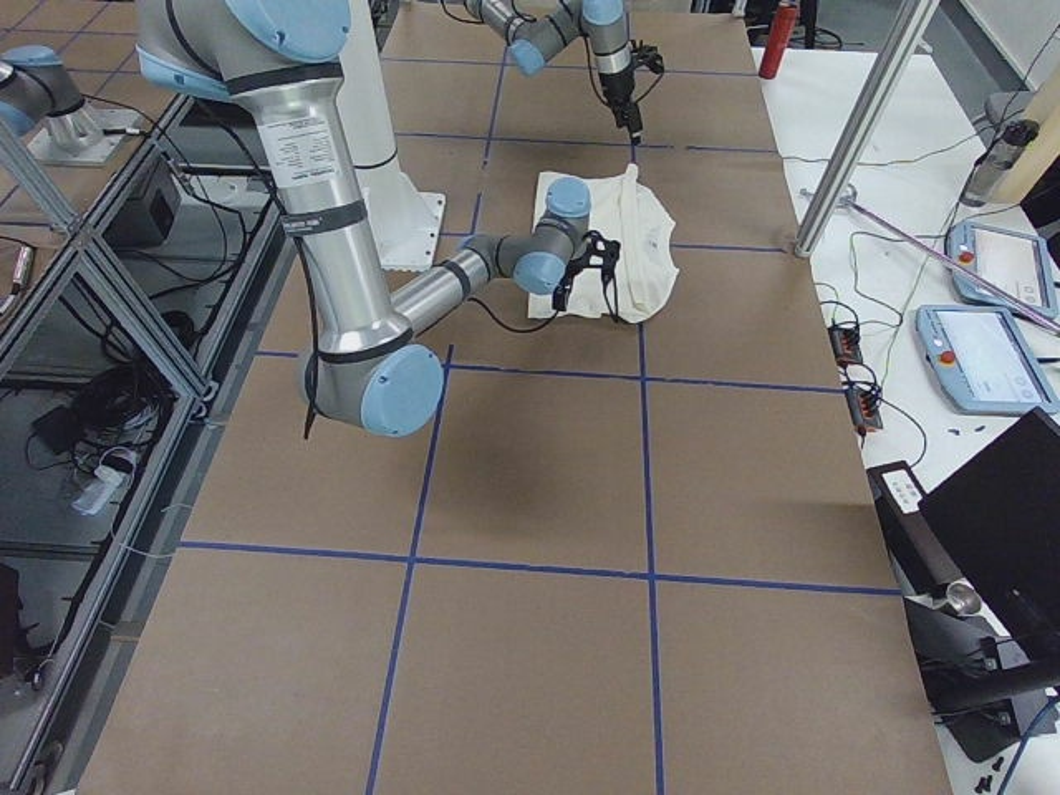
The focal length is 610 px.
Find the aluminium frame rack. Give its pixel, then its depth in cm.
(158, 254), 245.2 cm
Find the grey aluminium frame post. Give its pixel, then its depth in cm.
(857, 143), 118.5 cm
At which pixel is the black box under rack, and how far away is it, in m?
(144, 219), 2.414 m
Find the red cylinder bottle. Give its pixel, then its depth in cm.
(784, 25), 196.2 cm
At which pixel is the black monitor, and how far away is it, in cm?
(991, 532), 88.3 cm
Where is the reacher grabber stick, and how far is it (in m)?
(850, 199), 1.692 m
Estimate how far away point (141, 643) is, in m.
0.94
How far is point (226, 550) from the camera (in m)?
1.03
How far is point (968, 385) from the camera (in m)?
1.30
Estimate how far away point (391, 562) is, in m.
1.02
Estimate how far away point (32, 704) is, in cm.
154.2
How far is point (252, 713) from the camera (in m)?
0.89
